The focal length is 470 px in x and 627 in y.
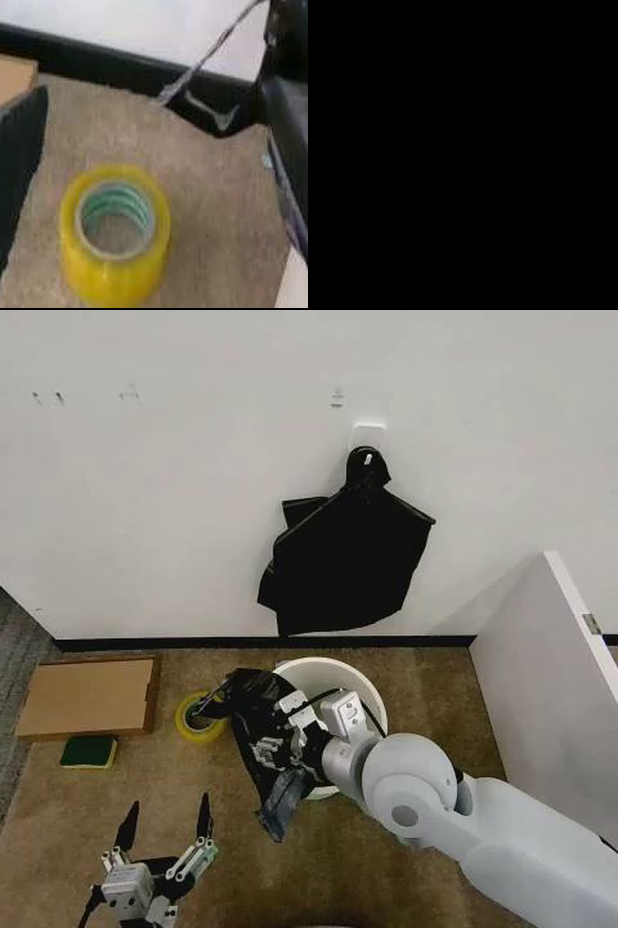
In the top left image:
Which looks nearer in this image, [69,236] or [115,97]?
[69,236]

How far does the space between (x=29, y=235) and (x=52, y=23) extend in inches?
7.95

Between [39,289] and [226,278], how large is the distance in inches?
7.90

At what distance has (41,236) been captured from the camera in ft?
1.761

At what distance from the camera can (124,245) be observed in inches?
21.12

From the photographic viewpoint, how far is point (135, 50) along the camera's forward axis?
59.9cm

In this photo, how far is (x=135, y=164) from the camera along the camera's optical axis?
23.14 inches

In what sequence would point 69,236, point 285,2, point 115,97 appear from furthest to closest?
point 115,97 > point 69,236 > point 285,2

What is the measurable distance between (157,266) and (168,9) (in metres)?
0.230

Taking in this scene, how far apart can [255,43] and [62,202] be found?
0.887 feet

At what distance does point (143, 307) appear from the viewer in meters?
0.504

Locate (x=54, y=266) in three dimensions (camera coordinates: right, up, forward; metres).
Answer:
(-0.106, -0.090, 0.522)

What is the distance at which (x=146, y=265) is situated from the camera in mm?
489

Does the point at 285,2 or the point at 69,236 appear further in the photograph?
the point at 69,236

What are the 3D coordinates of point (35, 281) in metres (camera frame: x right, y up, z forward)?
(-0.123, -0.099, 0.512)

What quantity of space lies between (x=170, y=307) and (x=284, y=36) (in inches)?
11.05

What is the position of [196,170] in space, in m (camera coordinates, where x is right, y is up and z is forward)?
(0.055, -0.015, 0.592)

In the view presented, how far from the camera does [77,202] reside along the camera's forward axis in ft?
1.721

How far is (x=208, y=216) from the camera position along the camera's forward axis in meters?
0.562

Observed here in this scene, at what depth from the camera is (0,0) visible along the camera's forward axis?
1.953 ft

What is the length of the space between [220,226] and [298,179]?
279mm

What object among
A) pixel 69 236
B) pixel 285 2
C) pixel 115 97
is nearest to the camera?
pixel 285 2

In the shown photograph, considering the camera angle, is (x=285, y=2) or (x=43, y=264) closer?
(x=285, y=2)
